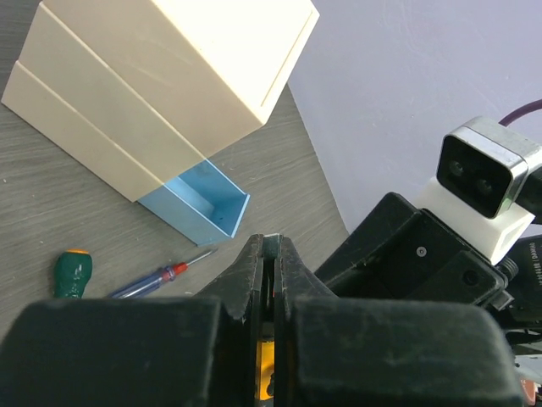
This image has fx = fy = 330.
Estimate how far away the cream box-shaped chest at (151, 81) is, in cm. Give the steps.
Actual size ≈ 20.3 cm
Opposite edges: (27, 34), (263, 125)
Size in pixels = sqrt((263 - 27)^2 + (125 - 34)^2) = 253 px
Depth = focal length * actual size / size in pixels = 330 * 20.3 / 253 = 26.5 cm
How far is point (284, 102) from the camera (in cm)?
74.1
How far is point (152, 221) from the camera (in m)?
0.434
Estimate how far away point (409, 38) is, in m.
0.647
